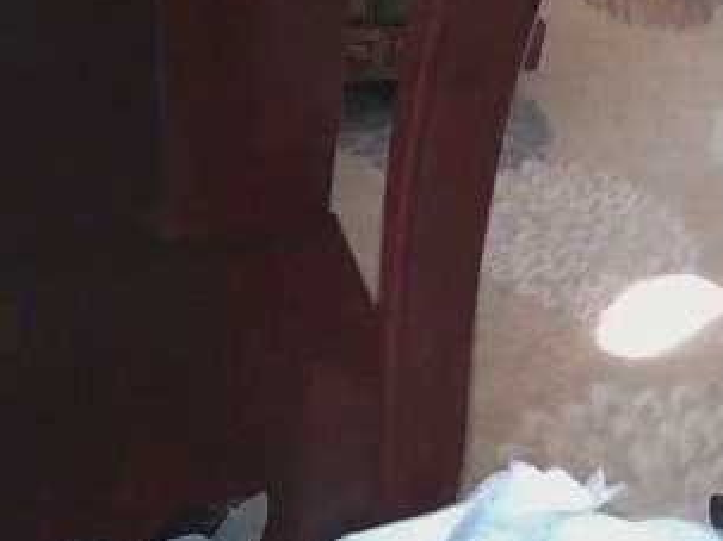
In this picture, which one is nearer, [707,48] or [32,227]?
[32,227]

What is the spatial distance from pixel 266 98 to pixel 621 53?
0.910 meters

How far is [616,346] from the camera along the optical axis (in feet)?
3.386

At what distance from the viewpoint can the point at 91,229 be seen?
939 millimetres

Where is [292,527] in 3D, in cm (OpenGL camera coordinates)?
(-5.3, -20.3, -73.8)

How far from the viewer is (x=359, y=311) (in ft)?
3.044

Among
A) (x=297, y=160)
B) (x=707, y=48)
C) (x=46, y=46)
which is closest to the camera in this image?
(x=46, y=46)

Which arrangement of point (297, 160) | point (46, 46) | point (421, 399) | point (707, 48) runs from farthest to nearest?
point (707, 48), point (297, 160), point (46, 46), point (421, 399)

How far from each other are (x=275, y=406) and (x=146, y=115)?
29.6cm

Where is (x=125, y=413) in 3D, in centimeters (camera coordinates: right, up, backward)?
(-19.8, -12.2, -80.8)

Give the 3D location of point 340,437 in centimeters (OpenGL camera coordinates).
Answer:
(-1.7, -14.4, -80.8)

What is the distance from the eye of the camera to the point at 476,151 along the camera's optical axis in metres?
0.591

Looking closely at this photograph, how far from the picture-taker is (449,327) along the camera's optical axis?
66.0cm

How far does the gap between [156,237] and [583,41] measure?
3.164 feet

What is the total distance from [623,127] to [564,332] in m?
0.498

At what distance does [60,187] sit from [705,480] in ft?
2.244

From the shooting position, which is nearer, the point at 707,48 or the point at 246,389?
the point at 246,389

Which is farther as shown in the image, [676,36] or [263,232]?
[676,36]

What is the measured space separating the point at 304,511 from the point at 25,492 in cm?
21.6

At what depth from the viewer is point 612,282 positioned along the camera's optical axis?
111.7 cm

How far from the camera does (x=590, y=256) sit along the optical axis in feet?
3.790

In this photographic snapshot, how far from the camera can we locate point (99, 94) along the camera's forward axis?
861 millimetres

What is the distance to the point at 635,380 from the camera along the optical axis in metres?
0.995
